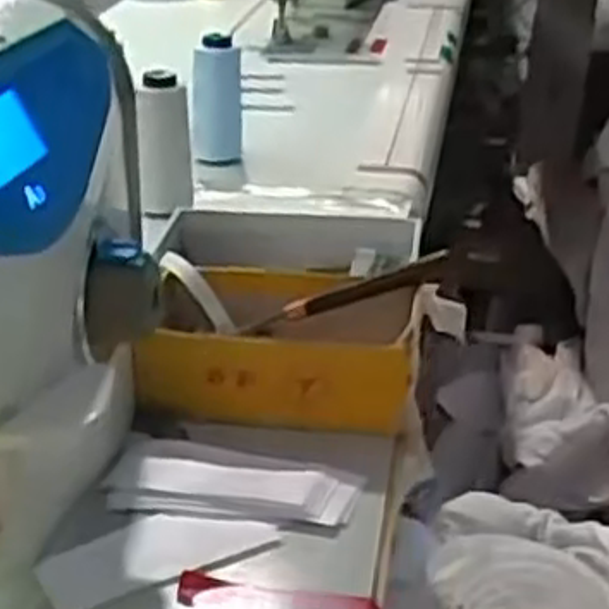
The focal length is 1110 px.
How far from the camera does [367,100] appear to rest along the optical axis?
1463 mm

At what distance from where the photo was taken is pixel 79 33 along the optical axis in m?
0.50

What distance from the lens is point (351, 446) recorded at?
564 mm

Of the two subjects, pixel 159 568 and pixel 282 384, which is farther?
pixel 282 384

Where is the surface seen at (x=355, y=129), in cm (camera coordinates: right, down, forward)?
(6.2, -22.0, 146.7)

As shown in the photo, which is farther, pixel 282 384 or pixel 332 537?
pixel 282 384

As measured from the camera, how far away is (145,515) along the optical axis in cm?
51.4

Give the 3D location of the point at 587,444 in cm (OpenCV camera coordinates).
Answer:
(39.7, 20.0, 158.9)

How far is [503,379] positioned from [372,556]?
126.8 centimetres

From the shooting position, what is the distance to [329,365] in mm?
570

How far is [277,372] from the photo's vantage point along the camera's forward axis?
1.886 ft

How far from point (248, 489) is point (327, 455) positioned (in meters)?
0.05

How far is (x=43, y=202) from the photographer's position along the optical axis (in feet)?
1.35

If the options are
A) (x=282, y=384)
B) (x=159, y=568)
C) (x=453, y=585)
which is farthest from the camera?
(x=453, y=585)

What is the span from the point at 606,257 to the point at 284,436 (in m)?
1.25

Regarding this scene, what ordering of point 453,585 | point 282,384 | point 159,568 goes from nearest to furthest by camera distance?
point 159,568
point 282,384
point 453,585

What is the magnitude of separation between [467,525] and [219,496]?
380 mm

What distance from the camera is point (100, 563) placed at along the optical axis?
48.5 centimetres

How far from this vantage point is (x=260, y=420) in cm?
59.0

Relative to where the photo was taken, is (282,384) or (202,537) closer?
(202,537)

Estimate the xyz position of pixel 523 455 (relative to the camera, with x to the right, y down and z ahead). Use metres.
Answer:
(0.315, 0.219, 1.615)

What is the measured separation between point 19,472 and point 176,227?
0.968ft

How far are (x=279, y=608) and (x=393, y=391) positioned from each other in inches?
5.92
